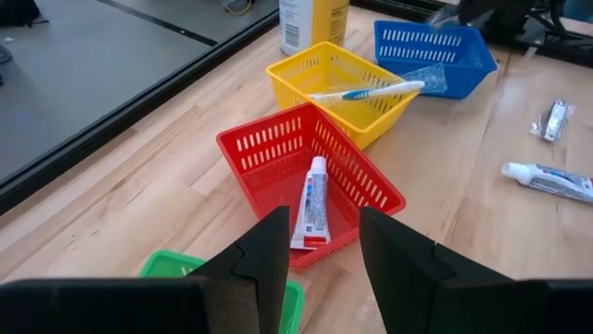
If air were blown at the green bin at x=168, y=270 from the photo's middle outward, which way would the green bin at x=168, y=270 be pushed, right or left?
Left.

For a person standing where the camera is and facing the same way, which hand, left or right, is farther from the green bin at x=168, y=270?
Right.

